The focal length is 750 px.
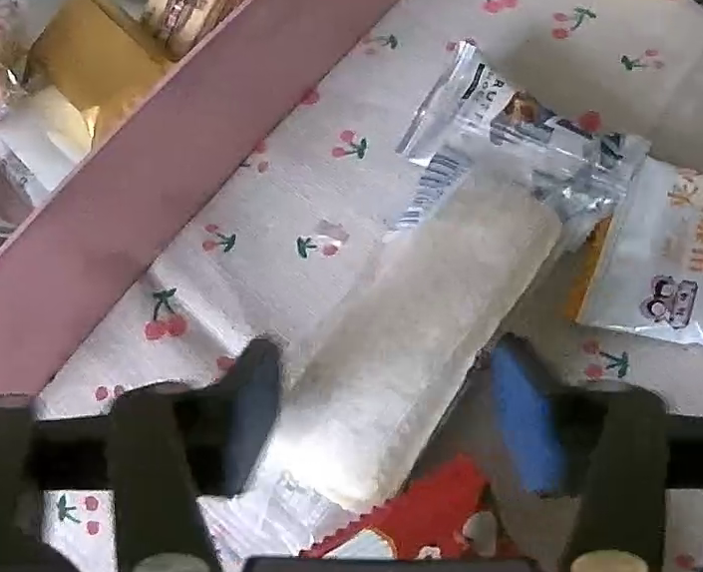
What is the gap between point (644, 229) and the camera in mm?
170

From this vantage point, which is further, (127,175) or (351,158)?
(351,158)

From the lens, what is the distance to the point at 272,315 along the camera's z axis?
197 mm

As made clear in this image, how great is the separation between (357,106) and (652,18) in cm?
10.1

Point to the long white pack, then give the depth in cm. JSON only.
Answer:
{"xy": [416, 323], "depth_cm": 15.4}

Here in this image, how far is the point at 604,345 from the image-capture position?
0.558 ft

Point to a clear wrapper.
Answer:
(496, 134)

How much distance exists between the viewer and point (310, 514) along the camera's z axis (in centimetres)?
16.7

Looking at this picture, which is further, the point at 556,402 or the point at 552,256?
the point at 552,256

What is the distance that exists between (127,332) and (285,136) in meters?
0.078

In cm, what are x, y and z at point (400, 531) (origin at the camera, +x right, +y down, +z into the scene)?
(0.9, 5.1, 14.7)

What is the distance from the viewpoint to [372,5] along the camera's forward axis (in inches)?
9.33

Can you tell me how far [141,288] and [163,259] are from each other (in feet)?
0.037

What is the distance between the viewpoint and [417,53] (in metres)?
0.233

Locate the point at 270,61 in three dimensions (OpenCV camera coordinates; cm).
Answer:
(-2.4, -6.6, 21.2)

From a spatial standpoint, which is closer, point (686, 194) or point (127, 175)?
point (686, 194)

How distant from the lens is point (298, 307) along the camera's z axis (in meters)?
0.196

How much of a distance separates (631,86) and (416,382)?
11.7 centimetres

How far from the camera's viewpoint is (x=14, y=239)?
0.559ft

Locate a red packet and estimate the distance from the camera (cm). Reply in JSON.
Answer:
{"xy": [416, 523], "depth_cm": 14.7}
